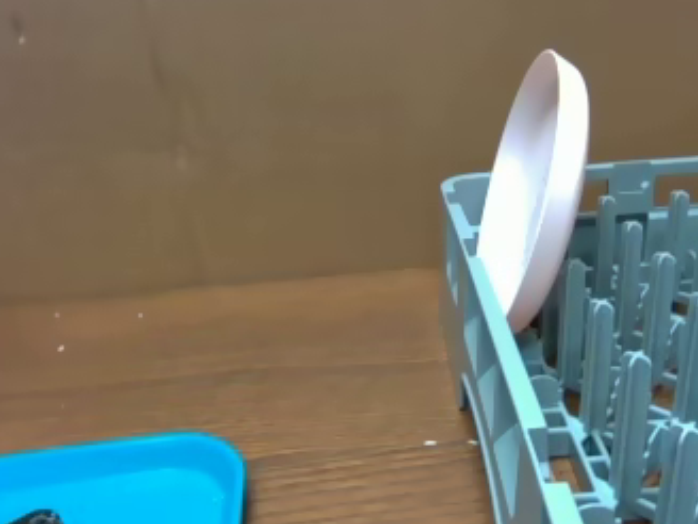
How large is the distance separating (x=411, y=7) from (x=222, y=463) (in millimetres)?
376

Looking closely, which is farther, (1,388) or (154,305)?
(154,305)

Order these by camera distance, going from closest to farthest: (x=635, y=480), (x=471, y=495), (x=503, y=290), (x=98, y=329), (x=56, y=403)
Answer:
1. (x=635, y=480)
2. (x=471, y=495)
3. (x=503, y=290)
4. (x=56, y=403)
5. (x=98, y=329)

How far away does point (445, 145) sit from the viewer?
0.593m

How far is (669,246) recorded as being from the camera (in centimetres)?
50.2

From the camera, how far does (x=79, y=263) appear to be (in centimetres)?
64.0

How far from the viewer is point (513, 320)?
380mm

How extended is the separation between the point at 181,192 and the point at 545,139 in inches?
12.56

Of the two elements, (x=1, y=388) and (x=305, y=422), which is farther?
(x=1, y=388)

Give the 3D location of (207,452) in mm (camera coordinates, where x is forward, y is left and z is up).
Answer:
(390, 79, -107)

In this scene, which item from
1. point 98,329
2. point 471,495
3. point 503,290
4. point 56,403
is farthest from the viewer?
point 98,329

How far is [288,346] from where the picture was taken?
20.63 inches

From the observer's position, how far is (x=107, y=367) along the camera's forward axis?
524mm

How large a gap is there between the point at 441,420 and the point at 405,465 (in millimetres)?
46

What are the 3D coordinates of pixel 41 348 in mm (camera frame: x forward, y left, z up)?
(566, 245, -70)

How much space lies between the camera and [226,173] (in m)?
0.605

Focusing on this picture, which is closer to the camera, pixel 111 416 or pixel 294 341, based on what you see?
pixel 111 416

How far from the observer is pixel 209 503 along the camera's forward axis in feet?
1.202

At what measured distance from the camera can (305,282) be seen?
632mm

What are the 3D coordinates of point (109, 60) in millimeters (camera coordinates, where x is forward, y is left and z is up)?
(572, 189, 160)

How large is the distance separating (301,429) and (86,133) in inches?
12.97

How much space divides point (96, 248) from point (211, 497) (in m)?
0.332

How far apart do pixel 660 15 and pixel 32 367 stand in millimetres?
567
